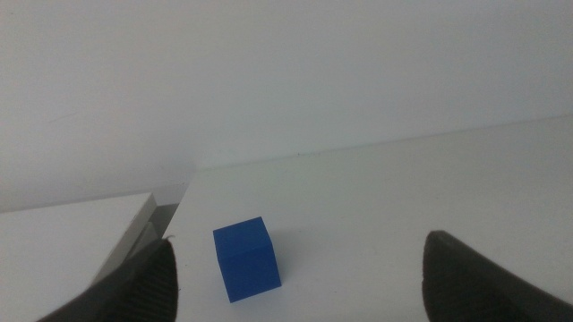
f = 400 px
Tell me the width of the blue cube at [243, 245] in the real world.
Close to 4.9 cm.

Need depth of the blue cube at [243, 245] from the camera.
Depth: 36.6 cm.

